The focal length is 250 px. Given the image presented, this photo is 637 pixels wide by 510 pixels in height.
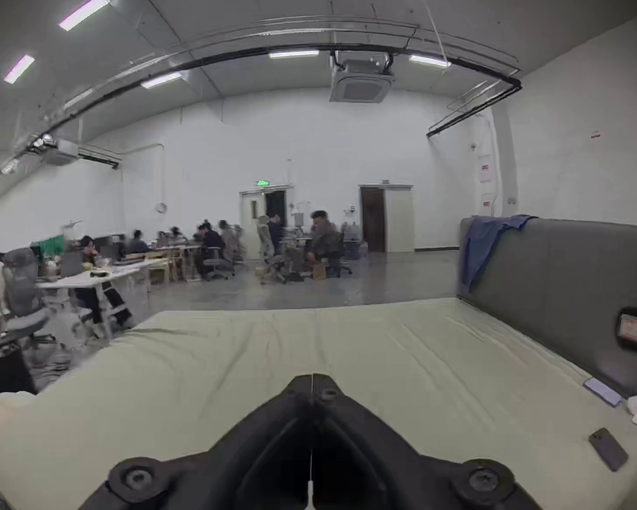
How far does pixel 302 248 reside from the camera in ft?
14.948

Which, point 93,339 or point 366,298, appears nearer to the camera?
point 93,339

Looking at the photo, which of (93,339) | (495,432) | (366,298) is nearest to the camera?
(495,432)

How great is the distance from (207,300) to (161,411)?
123.57 inches

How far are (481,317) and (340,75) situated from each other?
3.906 metres

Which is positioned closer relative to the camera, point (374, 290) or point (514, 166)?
point (374, 290)

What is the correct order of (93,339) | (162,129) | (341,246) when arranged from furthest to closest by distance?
1. (162,129)
2. (341,246)
3. (93,339)

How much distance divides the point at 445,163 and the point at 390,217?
2.719 meters

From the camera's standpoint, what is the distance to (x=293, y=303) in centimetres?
322.6

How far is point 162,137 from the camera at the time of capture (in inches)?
264.00

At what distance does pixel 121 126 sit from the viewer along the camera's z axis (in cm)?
640.8

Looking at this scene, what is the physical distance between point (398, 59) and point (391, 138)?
253.2 centimetres

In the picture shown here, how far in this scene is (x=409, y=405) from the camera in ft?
1.918

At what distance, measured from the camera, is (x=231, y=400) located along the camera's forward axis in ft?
2.076

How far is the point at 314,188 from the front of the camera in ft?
23.590

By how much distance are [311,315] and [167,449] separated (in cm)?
100.7

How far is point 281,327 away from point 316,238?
11.149ft

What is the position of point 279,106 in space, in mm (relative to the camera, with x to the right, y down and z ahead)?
(-1155, -4634, 6824)

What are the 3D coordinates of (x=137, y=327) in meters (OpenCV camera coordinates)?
(-1.040, 0.408, 1.141)

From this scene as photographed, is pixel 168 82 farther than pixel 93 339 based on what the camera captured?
Yes

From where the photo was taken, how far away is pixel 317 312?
139.5cm

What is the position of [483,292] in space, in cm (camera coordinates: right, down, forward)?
(90.4, 19.2, 116.4)

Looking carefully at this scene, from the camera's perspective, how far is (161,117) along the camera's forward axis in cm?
660.4
